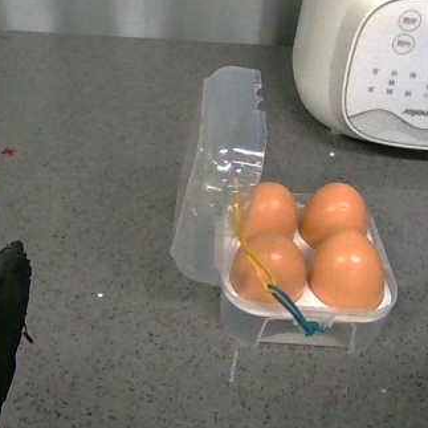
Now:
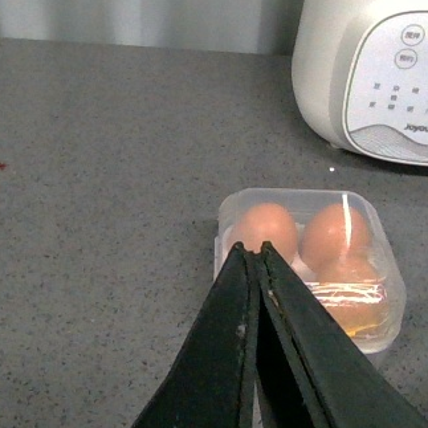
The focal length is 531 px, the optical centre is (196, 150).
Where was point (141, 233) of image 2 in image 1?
[146, 214]
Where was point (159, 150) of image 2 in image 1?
[163, 136]
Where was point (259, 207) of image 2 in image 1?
[260, 186]
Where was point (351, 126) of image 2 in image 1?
[351, 111]
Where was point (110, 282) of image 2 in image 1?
[117, 260]
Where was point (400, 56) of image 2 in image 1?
[398, 41]
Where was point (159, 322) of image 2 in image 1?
[164, 296]
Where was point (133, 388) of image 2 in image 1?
[139, 357]
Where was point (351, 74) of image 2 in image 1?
[350, 60]
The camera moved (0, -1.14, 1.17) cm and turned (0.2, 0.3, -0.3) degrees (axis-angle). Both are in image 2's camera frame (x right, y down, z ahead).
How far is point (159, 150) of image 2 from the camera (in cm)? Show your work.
Same point in image 1: (163, 136)
Lens distortion: small
Corrected for the turn = (163, 136) rotated by (-0.2, -0.3, 0.3) degrees = (160, 138)
Disparity in y = 138 - 150 = -12 px
Pixels from centre = 138 - 150 = -12 px
Depth = (focal length * move down - pixels from centre * move ahead) / disparity = (531 * (-1.14) - (-12) * 1.17) / (-12) = (-605.34 - (-14.04)) / (-12) = -591.3 / (-12) = 49.3 cm
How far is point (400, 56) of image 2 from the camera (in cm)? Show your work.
Same point in image 1: (398, 41)
Lens distortion: small
Corrected for the turn = (398, 41) rotated by (-0.2, -0.3, 0.3) degrees = (395, 44)
Disparity in y = 44 - 56 = -12 px
Pixels from centre = 44 - 150 = -106 px
Depth = (focal length * move down - pixels from centre * move ahead) / disparity = (531 * (-1.14) - (-106) * 1.17) / (-12) = (-605.34 - (-124.02)) / (-12) = -481.32 / (-12) = 40.1 cm
